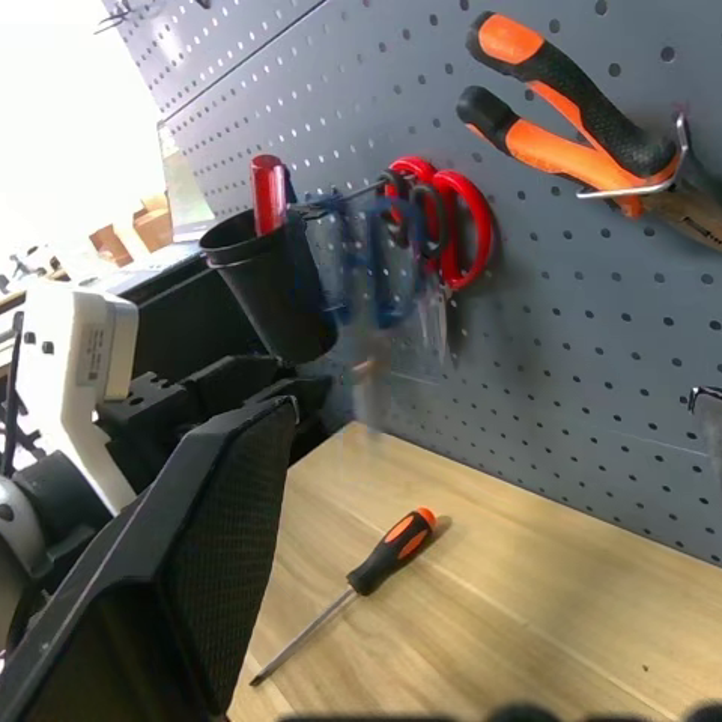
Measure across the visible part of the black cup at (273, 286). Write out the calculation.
Actual size ≈ 12.6 cm
Opposite edges: (243, 212), (303, 361)
Size in the image = √((303 - 243)² + (361 - 212)²) = 161 px
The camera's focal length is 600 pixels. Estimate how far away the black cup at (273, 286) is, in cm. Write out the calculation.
Depth = focal length × actual size / size in the image = 600 × 12.6 / 161 = 47.0 cm
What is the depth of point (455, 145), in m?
0.335
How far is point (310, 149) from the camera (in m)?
0.450
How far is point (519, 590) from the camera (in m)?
0.411
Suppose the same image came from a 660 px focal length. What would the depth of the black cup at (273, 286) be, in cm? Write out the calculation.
Depth = focal length × actual size / size in the image = 660 × 12.6 / 161 = 51.7 cm
